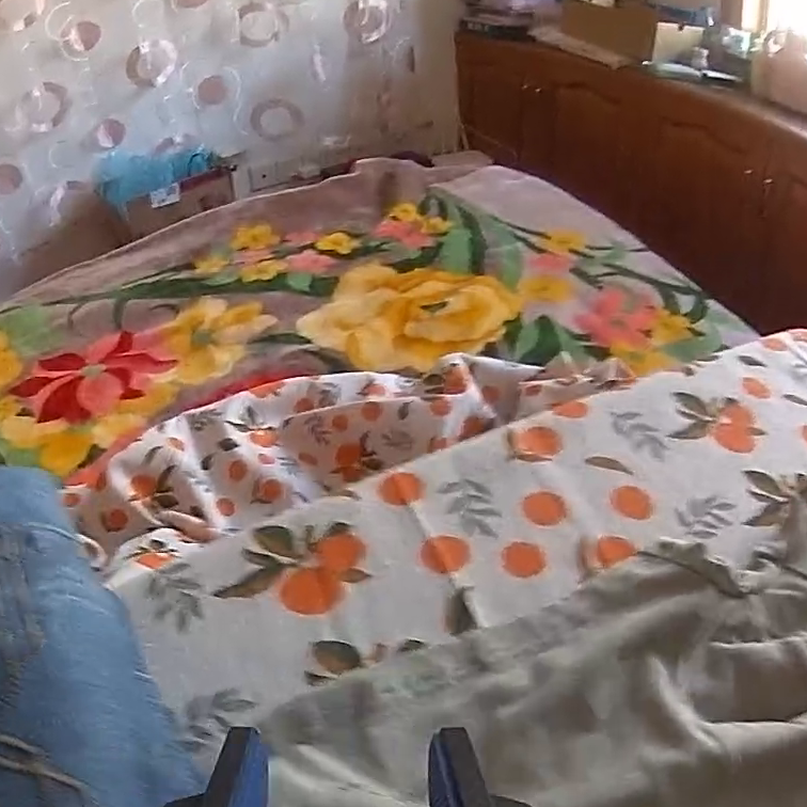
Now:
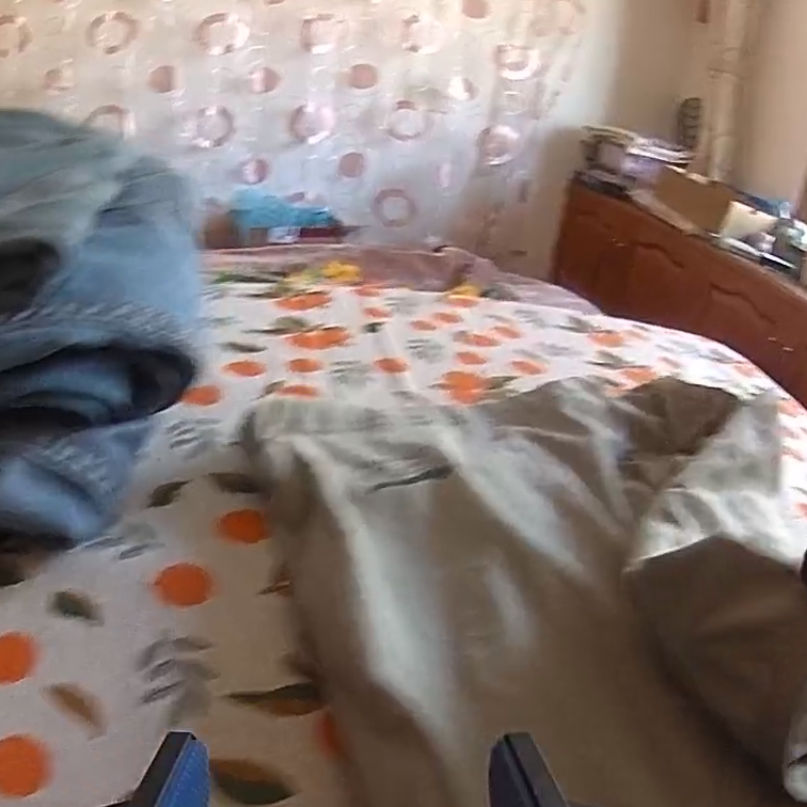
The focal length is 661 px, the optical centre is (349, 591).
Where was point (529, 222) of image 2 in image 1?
[427, 90]
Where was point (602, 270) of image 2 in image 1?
[525, 121]
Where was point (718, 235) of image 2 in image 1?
[651, 62]
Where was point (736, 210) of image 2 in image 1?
[662, 32]
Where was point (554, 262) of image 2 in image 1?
[466, 122]
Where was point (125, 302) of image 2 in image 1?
out of view
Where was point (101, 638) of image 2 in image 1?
out of view
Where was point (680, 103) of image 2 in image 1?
out of view
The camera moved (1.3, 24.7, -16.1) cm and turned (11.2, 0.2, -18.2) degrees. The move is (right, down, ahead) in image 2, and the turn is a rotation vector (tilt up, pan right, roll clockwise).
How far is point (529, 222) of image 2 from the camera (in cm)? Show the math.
In image 1: (427, 90)
Lens distortion: too large to triangulate
Depth by eye ≈ 203.7 cm
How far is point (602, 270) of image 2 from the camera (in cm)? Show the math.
In image 1: (525, 121)
Lens distortion: too large to triangulate
Depth by eye ≈ 192.0 cm
